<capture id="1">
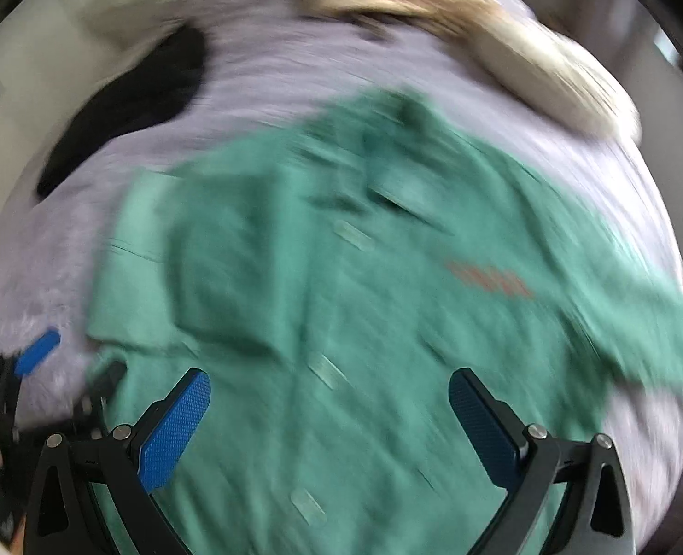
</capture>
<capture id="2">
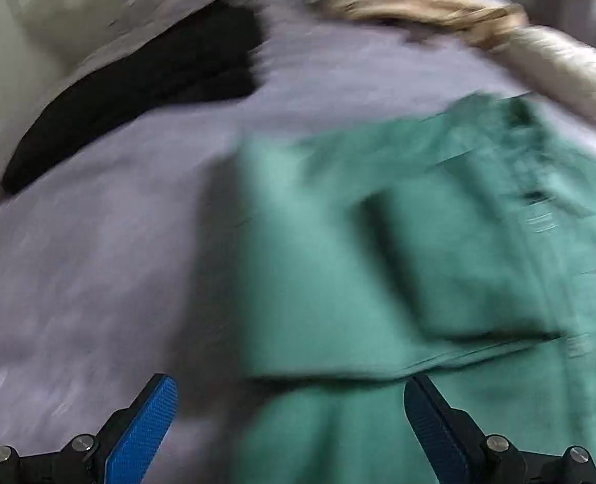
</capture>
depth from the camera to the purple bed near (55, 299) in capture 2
200 mm
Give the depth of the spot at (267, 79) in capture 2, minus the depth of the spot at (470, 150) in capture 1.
131 mm
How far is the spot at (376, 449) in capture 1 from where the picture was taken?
170 mm
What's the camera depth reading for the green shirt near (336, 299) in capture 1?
223 mm
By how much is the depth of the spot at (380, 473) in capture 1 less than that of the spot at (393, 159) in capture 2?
107 mm
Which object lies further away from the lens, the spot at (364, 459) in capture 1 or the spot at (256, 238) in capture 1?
the spot at (256, 238) in capture 1
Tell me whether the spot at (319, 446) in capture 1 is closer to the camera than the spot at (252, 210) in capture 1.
yes
